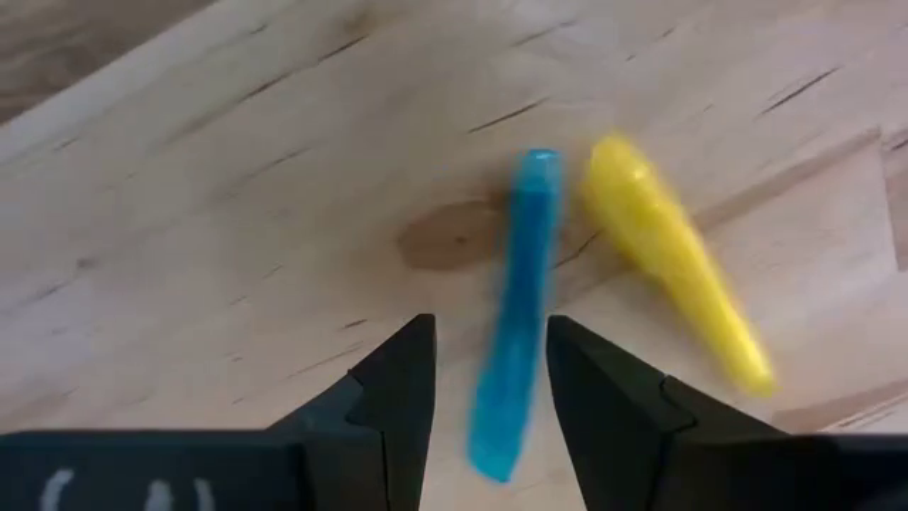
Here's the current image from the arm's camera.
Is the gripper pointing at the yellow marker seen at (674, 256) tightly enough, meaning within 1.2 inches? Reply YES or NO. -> NO
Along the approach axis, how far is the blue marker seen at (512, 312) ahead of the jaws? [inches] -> Depth-wise, along the approach, the blue marker seen at (512, 312) lies in front of the fingers by 0.3 inches.
